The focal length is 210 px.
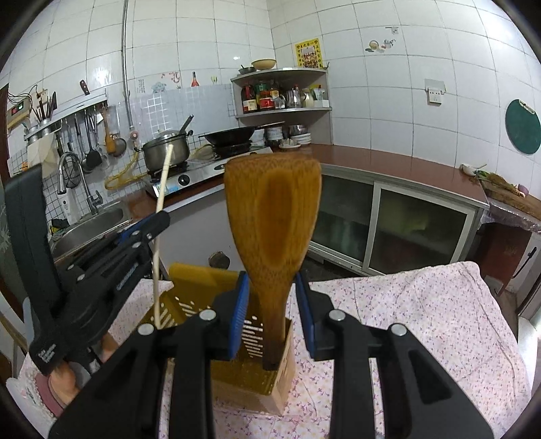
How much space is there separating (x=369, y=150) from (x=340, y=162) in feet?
1.516

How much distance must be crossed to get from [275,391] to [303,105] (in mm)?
1619

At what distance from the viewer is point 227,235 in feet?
3.738

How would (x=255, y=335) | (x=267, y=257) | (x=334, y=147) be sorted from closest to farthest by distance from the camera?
(x=267, y=257), (x=255, y=335), (x=334, y=147)

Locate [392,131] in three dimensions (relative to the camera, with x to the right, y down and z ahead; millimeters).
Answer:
(842, -626, 1172)

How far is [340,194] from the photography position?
111.7cm

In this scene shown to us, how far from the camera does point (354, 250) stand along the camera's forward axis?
3.951 ft

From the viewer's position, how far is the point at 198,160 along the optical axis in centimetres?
109.8

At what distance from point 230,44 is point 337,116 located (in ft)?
3.485

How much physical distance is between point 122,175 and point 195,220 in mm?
606

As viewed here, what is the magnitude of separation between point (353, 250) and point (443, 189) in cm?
68.3

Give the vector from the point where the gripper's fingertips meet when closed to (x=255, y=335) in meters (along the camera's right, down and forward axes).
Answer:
(-0.018, 0.084, 0.069)

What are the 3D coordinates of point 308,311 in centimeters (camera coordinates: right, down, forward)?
(1.6, 3.8, 8.3)

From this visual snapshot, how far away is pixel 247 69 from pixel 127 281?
1656 mm

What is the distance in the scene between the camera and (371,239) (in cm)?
103.6

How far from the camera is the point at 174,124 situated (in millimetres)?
1177

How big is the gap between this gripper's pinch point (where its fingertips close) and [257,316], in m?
0.074

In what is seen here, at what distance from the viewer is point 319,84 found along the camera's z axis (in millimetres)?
1358

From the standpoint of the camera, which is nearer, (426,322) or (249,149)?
(426,322)

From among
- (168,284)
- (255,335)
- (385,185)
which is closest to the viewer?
(255,335)

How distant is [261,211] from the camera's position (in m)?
0.092

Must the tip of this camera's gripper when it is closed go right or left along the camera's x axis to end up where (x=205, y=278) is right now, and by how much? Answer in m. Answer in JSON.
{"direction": "left", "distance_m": 0.062}

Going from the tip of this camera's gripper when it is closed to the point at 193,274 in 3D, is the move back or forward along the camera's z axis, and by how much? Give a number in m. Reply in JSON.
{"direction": "forward", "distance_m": 0.056}

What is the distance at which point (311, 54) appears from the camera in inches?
50.19

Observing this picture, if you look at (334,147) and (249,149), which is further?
(334,147)

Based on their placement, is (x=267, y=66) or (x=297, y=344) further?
(x=267, y=66)

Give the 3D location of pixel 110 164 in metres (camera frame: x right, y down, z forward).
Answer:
(-0.958, -0.343, 0.933)
